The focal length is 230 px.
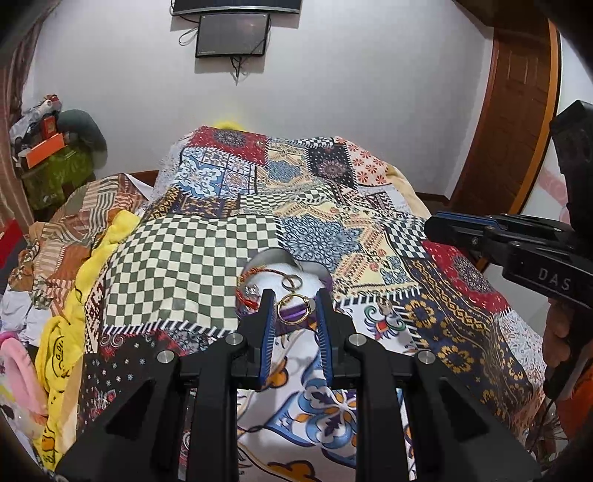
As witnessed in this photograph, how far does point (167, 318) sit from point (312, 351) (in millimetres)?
147

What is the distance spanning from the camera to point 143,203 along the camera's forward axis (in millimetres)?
750

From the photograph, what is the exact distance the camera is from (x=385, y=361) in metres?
0.07

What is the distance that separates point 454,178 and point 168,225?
2399 millimetres

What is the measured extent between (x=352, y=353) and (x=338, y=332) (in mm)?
14

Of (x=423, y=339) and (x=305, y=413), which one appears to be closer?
(x=305, y=413)

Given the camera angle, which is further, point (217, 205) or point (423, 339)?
point (217, 205)

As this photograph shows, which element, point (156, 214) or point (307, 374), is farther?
point (156, 214)

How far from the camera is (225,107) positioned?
1.18m

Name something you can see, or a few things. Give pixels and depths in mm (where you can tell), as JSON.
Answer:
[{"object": "purple tray", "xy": [297, 319], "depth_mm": 204}, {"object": "bed", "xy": [193, 252], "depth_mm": 277}, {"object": "red-orange braided bracelet", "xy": [250, 272]}]

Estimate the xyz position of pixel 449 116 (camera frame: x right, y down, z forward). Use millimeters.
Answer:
(1321, -1056, 1435)

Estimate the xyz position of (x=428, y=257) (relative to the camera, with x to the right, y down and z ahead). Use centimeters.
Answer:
(23.2, 3.2, 35.4)

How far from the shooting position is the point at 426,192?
6.445 ft

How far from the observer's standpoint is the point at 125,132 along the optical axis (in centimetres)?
105.6

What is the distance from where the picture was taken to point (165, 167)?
52.3cm

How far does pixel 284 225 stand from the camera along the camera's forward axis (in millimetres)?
343

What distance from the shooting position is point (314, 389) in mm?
150

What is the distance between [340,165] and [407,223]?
38.2cm
